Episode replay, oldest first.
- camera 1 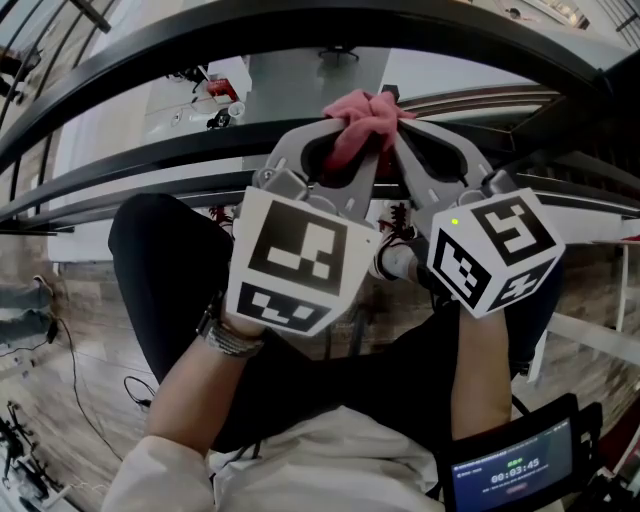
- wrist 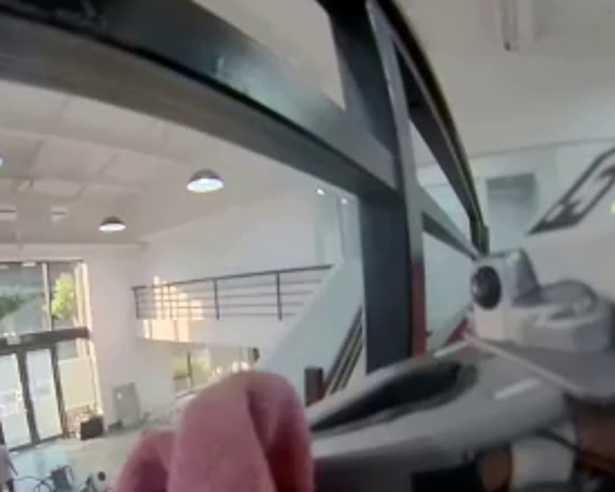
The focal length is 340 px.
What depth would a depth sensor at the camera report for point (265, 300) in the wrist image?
About 569 centimeters.
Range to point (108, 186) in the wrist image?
About 603 centimeters.
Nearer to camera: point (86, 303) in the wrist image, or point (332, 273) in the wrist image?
Point (332, 273) in the wrist image.
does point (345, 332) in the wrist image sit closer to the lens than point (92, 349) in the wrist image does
Yes.
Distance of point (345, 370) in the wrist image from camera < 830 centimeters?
Yes.
